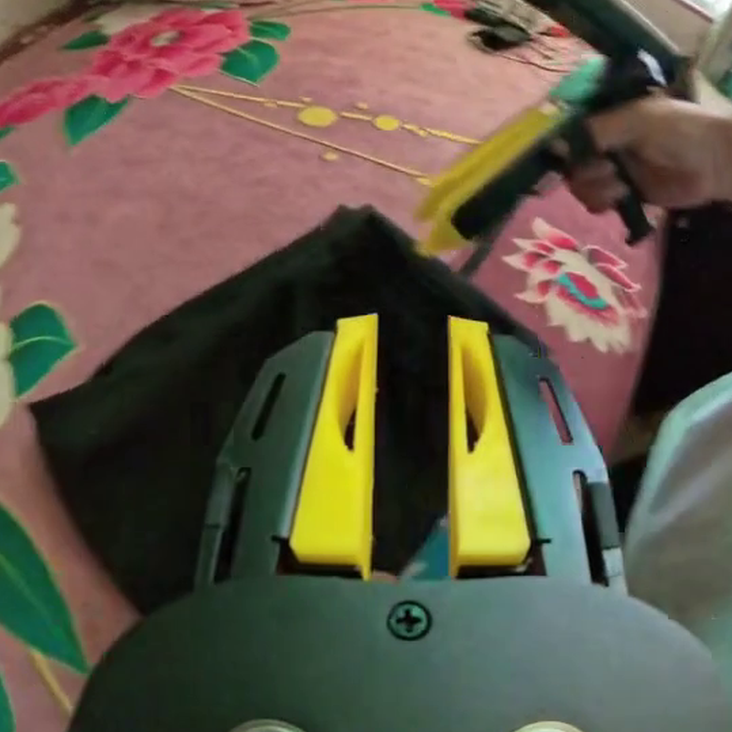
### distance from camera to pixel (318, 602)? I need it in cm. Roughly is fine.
~5 cm

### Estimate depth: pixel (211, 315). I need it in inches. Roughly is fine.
~14 in

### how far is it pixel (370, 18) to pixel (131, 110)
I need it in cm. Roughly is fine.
~58 cm

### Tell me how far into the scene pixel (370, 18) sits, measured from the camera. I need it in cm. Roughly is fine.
~66 cm

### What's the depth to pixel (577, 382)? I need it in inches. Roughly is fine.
~14 in

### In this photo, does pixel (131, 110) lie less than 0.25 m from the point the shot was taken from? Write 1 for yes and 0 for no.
0

